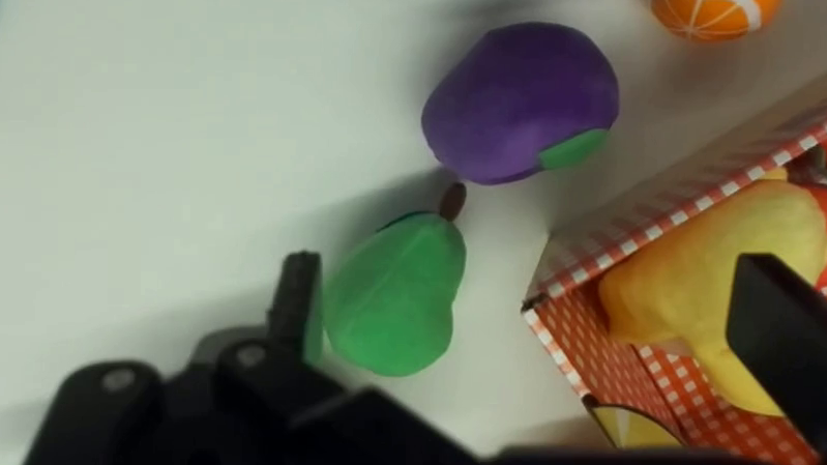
The purple toy seen at (523, 103) is approximately 8.6 cm in width.
The yellow toy seen at (673, 292) is at a depth of 30.8 cm.
The estimated depth of the purple toy seen at (523, 103) from the camera is 31.4 cm.
Relative to the camera, the green pear seen at (399, 292) sits at a depth of 33.7 cm.
The real-world distance between the purple toy seen at (523, 103) and the yellow toy seen at (673, 292) is approximately 9.8 cm.
